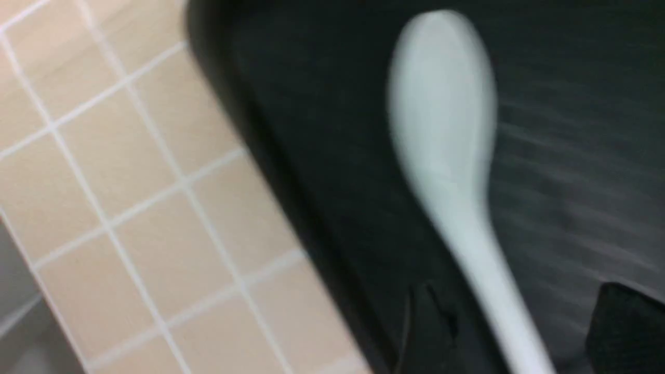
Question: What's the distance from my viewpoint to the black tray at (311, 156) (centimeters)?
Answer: 20.4

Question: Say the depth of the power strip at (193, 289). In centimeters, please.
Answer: not found

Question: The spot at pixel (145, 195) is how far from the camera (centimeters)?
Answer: 21.2

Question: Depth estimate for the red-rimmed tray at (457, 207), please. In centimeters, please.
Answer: no red-rimmed tray visible

